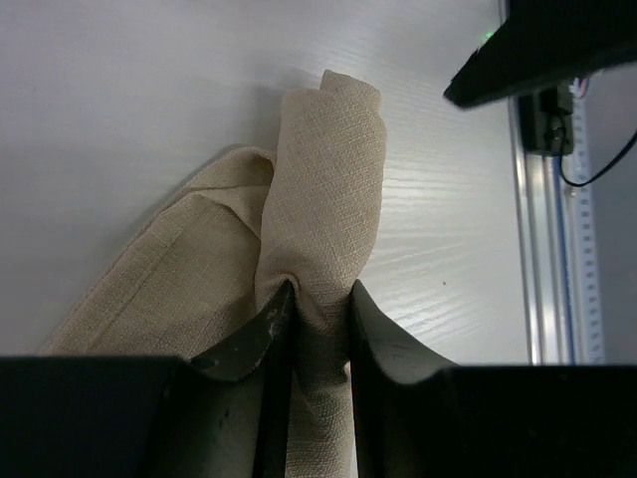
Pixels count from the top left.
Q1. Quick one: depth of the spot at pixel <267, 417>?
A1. roughly 77 mm

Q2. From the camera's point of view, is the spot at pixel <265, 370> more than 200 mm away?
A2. no

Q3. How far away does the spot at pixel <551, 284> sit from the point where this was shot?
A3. roughly 307 mm

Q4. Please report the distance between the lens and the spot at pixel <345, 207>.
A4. roughly 133 mm

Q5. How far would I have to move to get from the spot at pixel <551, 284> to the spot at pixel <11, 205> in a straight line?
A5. roughly 337 mm

